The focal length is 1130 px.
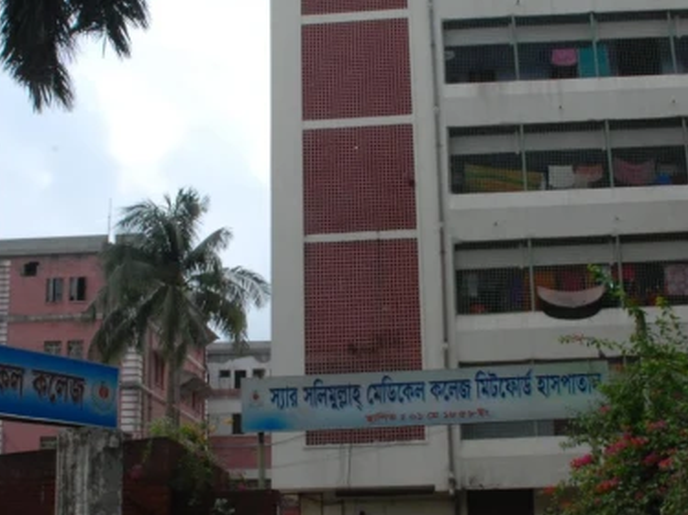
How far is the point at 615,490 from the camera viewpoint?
12.4 m

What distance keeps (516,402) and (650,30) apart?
56.4 ft

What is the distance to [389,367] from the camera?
29290 millimetres

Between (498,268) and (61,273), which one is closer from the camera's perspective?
(498,268)

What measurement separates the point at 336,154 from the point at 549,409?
14.9 m

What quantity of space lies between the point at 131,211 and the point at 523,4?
1588 cm

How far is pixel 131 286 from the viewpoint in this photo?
1495 inches

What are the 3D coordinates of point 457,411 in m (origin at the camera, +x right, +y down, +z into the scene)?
(1.83, 2.48, 18.21)

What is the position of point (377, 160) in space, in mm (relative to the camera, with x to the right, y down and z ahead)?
(904, -2668, 31246)

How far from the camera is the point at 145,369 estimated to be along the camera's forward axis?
51.6 metres

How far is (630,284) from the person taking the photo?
97.8 ft

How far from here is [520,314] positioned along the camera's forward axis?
29861 mm

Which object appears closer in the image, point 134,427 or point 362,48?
point 362,48

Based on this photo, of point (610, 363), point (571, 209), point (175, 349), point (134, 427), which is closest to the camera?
point (610, 363)

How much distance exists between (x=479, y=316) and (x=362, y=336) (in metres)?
3.14

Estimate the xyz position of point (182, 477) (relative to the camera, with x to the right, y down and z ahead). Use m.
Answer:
(-2.26, 3.08, 15.74)

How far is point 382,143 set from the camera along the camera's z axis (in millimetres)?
31353

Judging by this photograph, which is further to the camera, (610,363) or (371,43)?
(371,43)

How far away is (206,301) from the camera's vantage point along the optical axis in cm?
3970

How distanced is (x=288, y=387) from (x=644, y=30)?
17718mm

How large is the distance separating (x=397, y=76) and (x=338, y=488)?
11477 mm

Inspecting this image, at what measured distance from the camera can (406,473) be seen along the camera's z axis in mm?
28914

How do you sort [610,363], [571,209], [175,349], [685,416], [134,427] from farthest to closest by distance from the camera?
[134,427] > [175,349] > [571,209] > [610,363] > [685,416]
